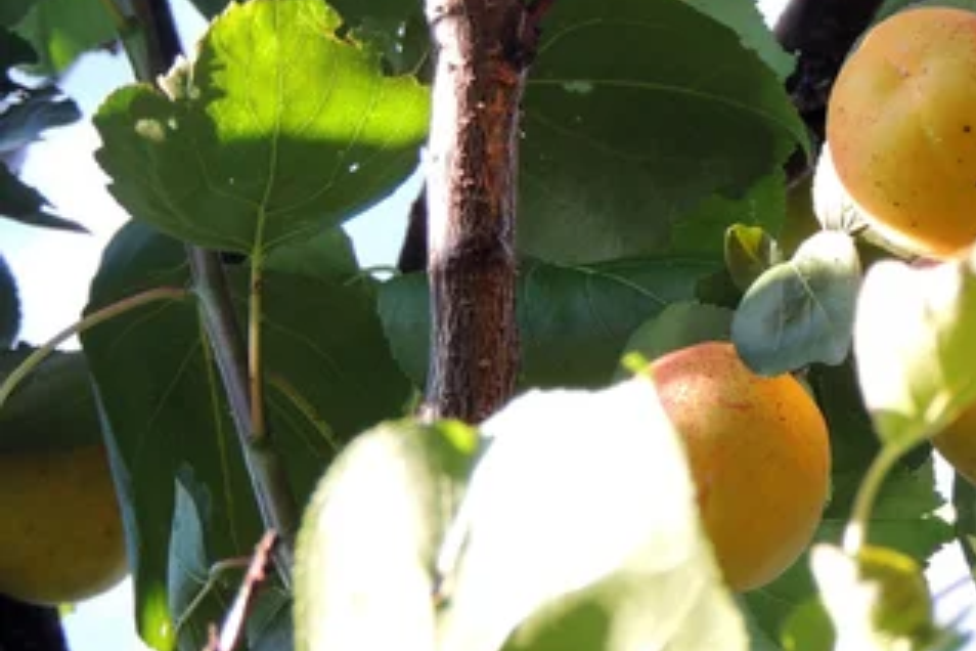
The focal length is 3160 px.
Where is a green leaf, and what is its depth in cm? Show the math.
Pixel: (194, 409)
Edges: (136, 615), (305, 277)
Size in the image = √((305 − 136)² + (615 − 277)²) = 378 px
Physical size ≈ 7.3 cm
Depth = focal length × physical size ÷ size in the image = 3160 × 7.3 ÷ 378 = 61.0 cm
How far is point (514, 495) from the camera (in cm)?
38.0
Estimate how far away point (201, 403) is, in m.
0.615
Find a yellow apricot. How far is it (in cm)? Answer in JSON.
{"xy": [952, 133], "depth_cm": 47.4}
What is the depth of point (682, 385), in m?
0.478
